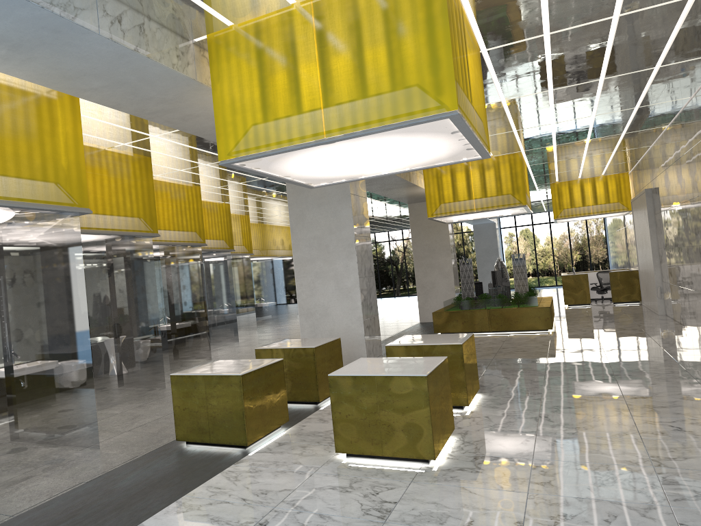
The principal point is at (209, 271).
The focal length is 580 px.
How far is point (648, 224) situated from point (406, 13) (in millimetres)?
19833

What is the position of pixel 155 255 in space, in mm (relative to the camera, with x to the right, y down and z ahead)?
(-2228, -671, 24358)

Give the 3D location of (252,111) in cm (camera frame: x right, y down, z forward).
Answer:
(59, -212, 772)

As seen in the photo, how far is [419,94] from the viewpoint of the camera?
6619 millimetres

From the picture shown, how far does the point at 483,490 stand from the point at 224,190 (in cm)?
1608

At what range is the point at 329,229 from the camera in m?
14.1

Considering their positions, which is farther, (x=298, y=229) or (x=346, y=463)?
(x=298, y=229)

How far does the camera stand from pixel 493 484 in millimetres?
6525

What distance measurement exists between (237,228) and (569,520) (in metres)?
23.7

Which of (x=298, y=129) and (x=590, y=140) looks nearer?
(x=298, y=129)

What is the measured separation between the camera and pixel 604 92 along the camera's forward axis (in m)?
12.6

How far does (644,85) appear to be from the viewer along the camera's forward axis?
1243 centimetres

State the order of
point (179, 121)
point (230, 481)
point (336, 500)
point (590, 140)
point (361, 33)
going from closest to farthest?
point (336, 500) < point (361, 33) < point (230, 481) < point (179, 121) < point (590, 140)

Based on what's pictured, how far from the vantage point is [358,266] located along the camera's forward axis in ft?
45.4

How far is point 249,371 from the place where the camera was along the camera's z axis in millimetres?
8836

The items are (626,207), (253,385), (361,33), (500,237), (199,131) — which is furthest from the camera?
(500,237)

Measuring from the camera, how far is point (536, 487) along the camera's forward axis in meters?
6.32

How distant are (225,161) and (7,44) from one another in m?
3.04

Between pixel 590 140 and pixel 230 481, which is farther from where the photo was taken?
pixel 590 140

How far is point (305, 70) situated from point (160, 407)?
7827mm

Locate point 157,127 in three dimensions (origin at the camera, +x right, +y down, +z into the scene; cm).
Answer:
(-106, -303, 1229)

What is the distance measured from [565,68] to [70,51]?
30.1 feet

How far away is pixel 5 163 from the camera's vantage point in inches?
326
